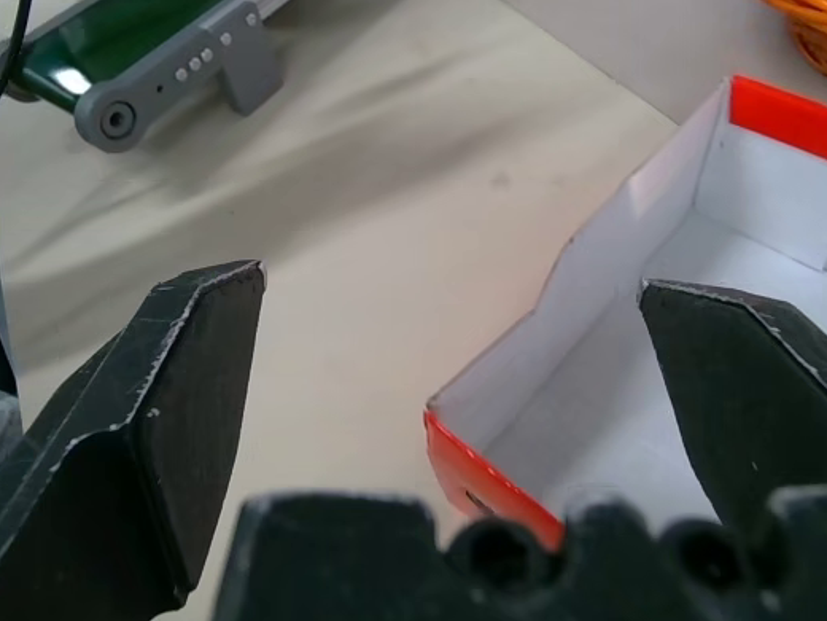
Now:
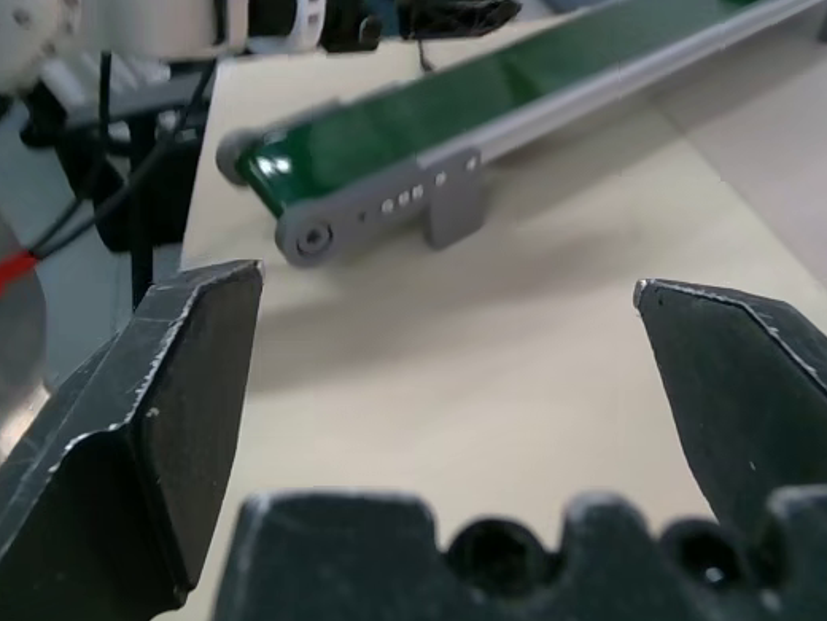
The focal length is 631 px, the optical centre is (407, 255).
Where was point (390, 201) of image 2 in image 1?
[182, 69]
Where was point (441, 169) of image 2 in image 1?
[224, 30]
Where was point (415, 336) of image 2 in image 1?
[247, 192]
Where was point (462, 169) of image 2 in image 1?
[244, 25]
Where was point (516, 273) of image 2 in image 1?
[324, 115]
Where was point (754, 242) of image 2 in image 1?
[521, 37]
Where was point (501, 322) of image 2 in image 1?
[322, 158]
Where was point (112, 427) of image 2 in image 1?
on the gripper
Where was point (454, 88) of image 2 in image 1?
out of view
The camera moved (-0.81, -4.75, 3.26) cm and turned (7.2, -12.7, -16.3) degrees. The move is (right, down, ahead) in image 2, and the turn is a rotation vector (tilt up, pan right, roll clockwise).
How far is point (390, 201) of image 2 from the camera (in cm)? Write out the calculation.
Match in image 1: (182, 69)
Lens distortion: small
Corrected for the turn = (182, 69) rotated by (-7.2, 12.7, 16.3) degrees = (378, 126)
Shift in y = 126 - 201 = -75 px
Pixels from centre = 126 - 255 = -129 px
Depth = (focal length * move down - pixels from centre * move ahead) / shift = (631 * (-4.75) - (-129) * 3.26) / (-75) = (-2997.25 - (-420.54)) / (-75) = -2576.71 / (-75) = 34.4 cm
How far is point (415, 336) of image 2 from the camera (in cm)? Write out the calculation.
Match in image 1: (247, 192)
Lens distortion: small
Corrected for the turn = (247, 192) rotated by (-7.2, 12.7, 16.3) degrees = (401, 250)
Shift in y = 250 - 336 = -86 px
Pixels from centre = 250 - 255 = -5 px
Depth = (focal length * move down - pixels from centre * move ahead) / shift = (631 * (-4.75) - (-5) * 3.26) / (-86) = (-2997.25 - (-16.3)) / (-86) = -2980.95 / (-86) = 34.7 cm
